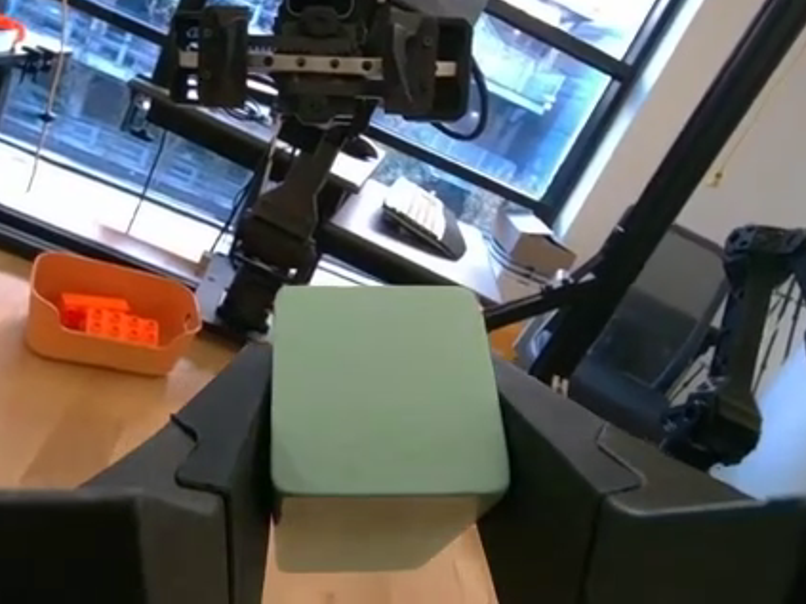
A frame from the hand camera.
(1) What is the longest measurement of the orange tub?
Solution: The true length of the orange tub, not its pixel size, is 155 mm.
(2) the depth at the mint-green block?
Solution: From where the picture was taken, the mint-green block is about 80 mm away.
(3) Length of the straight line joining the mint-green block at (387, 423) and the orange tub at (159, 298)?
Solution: The vector from the mint-green block at (387, 423) to the orange tub at (159, 298) has a length of 571 mm.
